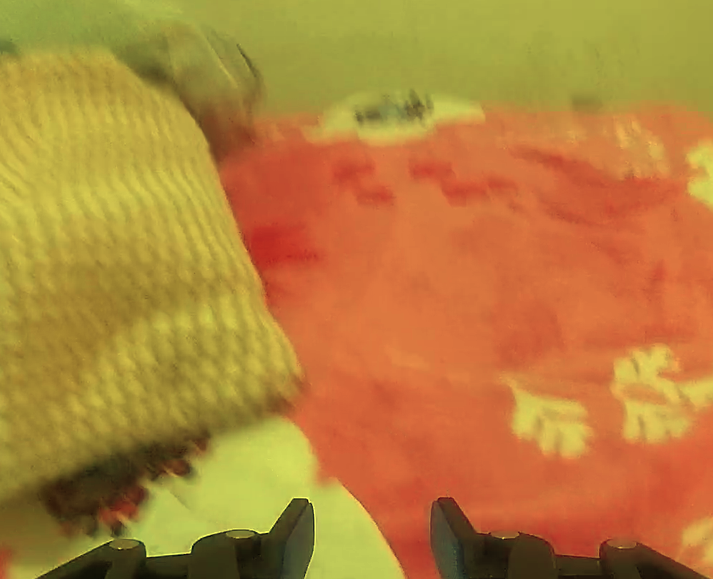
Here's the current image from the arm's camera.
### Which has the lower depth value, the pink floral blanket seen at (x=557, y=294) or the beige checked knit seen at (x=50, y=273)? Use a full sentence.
Of the beige checked knit seen at (x=50, y=273) and the pink floral blanket seen at (x=557, y=294), the one nearer the lens is the beige checked knit.

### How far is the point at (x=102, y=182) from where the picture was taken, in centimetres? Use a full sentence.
The point at (x=102, y=182) lies at roughly 28.8 cm from the camera.

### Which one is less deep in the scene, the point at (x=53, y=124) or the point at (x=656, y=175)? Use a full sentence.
Of the point at (x=53, y=124) and the point at (x=656, y=175), the lower depth value goes to the point at (x=53, y=124).

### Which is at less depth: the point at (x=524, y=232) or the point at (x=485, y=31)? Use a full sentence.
Weighing the point at (x=524, y=232) against the point at (x=485, y=31) for camera distance, the nearer is the point at (x=524, y=232).

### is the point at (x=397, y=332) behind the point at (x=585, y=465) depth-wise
Yes.

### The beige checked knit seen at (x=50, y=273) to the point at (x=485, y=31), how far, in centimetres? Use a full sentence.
The actual distance between the beige checked knit seen at (x=50, y=273) and the point at (x=485, y=31) is close to 121.7 cm.

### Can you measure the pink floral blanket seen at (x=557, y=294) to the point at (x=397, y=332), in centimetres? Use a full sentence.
The actual distance between the pink floral blanket seen at (x=557, y=294) and the point at (x=397, y=332) is close to 10.2 cm.

